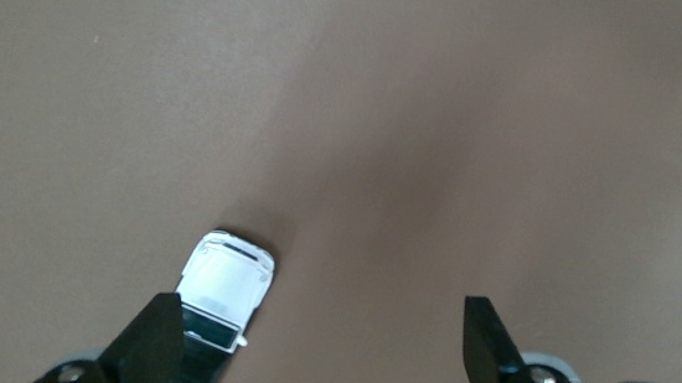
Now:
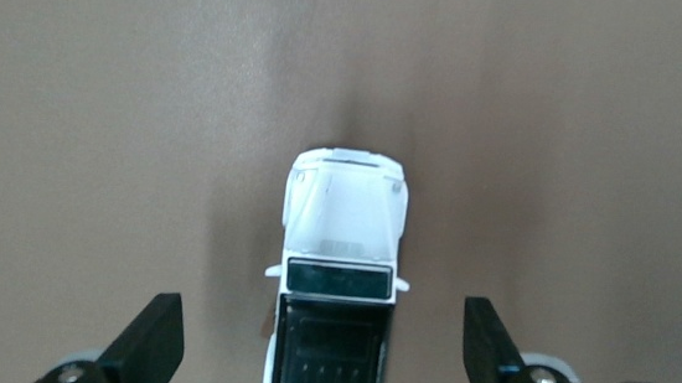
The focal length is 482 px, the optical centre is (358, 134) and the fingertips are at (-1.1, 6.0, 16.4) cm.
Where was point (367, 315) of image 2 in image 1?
[210, 355]
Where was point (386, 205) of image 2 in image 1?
[252, 287]
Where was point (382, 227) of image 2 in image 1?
[244, 300]
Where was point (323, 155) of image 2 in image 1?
[225, 239]
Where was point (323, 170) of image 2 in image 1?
[219, 252]
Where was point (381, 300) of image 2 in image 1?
[223, 348]
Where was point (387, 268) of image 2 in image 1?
[237, 327]
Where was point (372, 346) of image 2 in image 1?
[206, 375]
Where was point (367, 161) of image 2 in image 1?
[252, 253]
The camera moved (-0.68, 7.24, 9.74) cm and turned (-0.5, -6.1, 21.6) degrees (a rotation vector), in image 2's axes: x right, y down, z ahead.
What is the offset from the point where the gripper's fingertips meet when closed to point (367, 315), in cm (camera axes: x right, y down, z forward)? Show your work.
In image 1: (210, 355)
Lens distortion: small
Corrected for the turn = (210, 355) rotated by (0.5, 6.1, -21.6) degrees = (352, 375)
Disparity in y = 375 − 315 = 60 px
Pixels from centre = 375 − 134 = 241 px
Depth = (focal length × move down − pixels from centre × move ahead) / disparity = (482 × 7.24 − 241 × 9.74) / 60 = (3489.68 − 2347.34) / 60 = 1142.34 / 60 = 19.0 cm
Right of the camera = (x − centre x) × depth / focal length = (367 − 358) × 19.0 / 482 = 0.4 cm
Down from the camera = (y − centre y) × depth / focal length = (315 − 134) × 19.0 / 482 = 7.1 cm
Offset = (right, down, depth) − fingertips = (0.4, 7.1, 19.0) − (-1.1, 6.0, 16.4) = (1.5, 1.1, 2.6) cm
If I closed now, would that point be between the fingertips? no
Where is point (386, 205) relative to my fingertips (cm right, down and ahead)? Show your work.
In image 1: (252, 287)
Lens distortion: small
Corrected for the turn = (252, 287) rotated by (0.5, 6.1, -21.6) degrees = (365, 299)
Disparity in y = 299 − 205 = 94 px
Pixels from centre = 299 − 134 = 165 px
Depth = (focal length × move down − pixels from centre × move ahead) / disparity = (482 × 7.24 − 165 × 9.74) / 94 = (3489.68 − 1607.1) / 94 = 1882.58 / 94 = 20.0 cm
Right of the camera = (x − centre x) × depth / focal length = (386 − 358) × 20.0 / 482 = 1.2 cm
Down from the camera = (y − centre y) × depth / focal length = (205 − 134) × 20.0 / 482 = 2.9 cm
Offset = (right, down, depth) − fingertips = (1.2, 2.9, 20.0) − (-1.1, 6.0, 16.4) = (2.3, -3.1, 3.6) cm
If I closed now, would that point be between the fingertips? no
